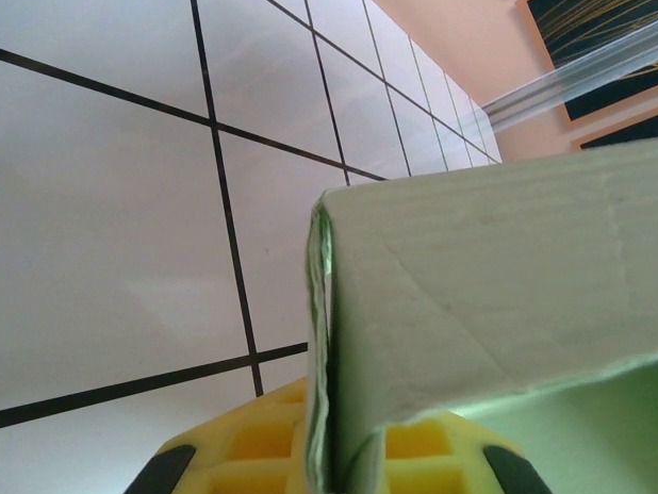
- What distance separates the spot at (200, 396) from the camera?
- 13.9 centimetres
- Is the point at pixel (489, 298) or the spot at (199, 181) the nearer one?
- the point at pixel (489, 298)
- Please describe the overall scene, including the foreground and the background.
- A pale green container that looks like cardboard occupies the right side of the foreground, with yellow gripper parts bearing dark tips at the bottom edge. Behind it is a surface of glossy, light-coloured tiles separated by dark lines. A peach-coloured wall with dark framed panels is visible in the upper right corner.
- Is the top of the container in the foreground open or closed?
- It appears open.
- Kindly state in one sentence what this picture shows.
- The picture shows a close view of a yellow gripper at the edge of a pale green, cardboard-like container, with a light tiled surface behind it.
